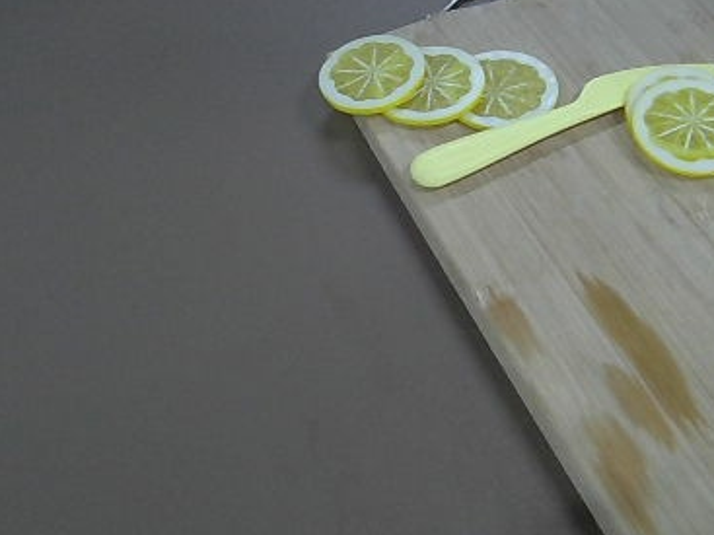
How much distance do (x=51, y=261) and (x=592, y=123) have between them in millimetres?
278

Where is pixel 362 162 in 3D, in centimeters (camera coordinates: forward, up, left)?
(47.0, 5.5, -0.3)

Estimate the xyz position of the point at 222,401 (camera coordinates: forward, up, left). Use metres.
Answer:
(0.395, -0.059, 0.059)

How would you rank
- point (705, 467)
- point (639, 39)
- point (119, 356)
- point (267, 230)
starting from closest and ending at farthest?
1. point (705, 467)
2. point (119, 356)
3. point (267, 230)
4. point (639, 39)

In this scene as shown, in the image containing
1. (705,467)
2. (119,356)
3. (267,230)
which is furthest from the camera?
(267,230)

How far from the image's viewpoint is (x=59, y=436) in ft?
1.29

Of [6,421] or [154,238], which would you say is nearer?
[6,421]

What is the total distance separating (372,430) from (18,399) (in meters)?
0.16

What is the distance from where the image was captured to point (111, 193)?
0.47 meters

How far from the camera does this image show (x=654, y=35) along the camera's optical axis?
48.1cm

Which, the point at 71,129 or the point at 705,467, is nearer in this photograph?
the point at 705,467

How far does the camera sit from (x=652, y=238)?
40.3 centimetres

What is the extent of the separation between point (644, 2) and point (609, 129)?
0.10m

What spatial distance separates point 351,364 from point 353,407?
21 mm

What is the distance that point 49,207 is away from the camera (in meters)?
0.47

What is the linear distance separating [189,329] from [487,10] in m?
0.25

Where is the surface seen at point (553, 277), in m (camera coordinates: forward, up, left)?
(0.397, -0.004, -0.087)

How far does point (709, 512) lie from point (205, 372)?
21.5cm

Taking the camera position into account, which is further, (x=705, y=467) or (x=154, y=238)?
(x=154, y=238)

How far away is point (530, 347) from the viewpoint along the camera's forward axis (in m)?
0.38

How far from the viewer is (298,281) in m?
0.43

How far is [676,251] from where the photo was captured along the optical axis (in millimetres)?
398

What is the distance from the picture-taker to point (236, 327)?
1.366ft
